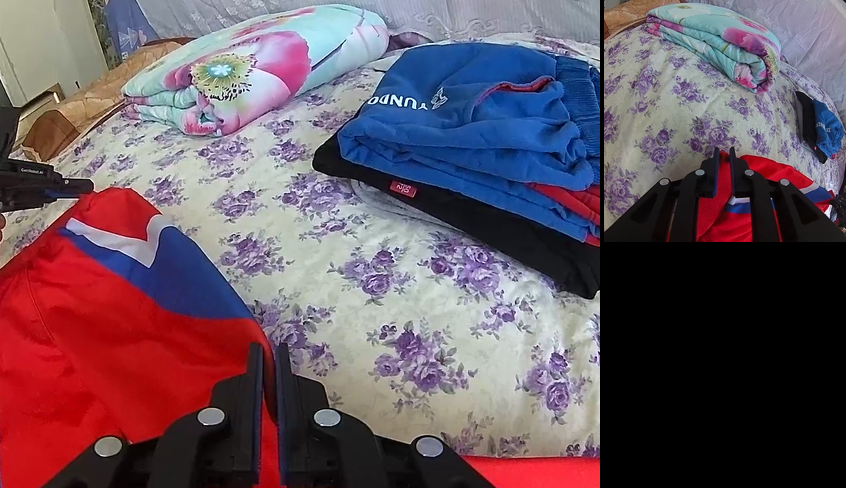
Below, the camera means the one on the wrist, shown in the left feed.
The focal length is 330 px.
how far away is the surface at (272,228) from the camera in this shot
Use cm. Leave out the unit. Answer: 29.8
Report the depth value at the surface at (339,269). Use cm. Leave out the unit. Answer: 24.9
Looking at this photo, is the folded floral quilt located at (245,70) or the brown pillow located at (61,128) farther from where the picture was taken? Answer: brown pillow
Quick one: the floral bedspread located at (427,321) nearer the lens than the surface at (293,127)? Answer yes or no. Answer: yes
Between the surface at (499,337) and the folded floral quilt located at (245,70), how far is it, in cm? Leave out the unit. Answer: 42.5
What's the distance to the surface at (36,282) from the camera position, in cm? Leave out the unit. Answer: 25.8
